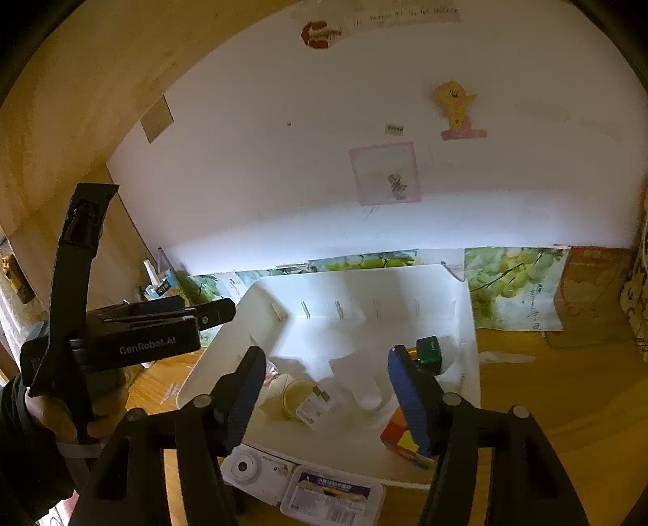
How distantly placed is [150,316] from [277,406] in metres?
0.203

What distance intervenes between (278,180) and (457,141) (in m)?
0.220

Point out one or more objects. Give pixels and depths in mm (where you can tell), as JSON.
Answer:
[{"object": "clear plastic pack", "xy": [332, 496]}, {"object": "cube", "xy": [401, 439], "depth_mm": 176}]

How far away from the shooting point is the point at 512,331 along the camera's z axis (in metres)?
0.269

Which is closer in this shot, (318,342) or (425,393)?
(425,393)

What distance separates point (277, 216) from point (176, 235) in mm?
254

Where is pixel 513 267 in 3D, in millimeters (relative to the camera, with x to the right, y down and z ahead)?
(241, -25, 260)

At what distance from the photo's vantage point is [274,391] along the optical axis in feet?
0.950

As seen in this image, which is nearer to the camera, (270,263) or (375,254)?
(375,254)

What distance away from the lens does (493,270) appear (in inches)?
10.89

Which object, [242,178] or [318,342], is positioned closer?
[242,178]

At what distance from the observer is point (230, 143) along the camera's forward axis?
27.6 centimetres

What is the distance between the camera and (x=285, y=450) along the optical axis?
0.800 ft

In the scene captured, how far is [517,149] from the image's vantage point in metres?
0.177

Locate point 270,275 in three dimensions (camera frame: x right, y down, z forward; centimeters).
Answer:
(-9.5, -1.8, 40.5)

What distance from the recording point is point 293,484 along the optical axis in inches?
7.26

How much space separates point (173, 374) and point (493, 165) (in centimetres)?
61.3

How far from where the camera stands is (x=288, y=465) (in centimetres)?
21.4
